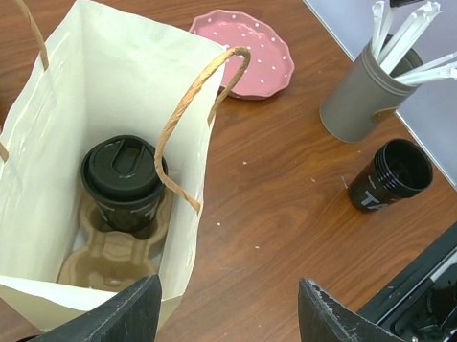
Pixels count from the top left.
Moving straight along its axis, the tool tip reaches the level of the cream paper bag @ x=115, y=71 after 9.5 in.
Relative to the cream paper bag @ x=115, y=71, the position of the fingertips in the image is lower.
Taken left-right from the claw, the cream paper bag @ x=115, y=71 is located 4.3 in left.
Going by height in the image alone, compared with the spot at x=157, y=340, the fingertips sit higher.
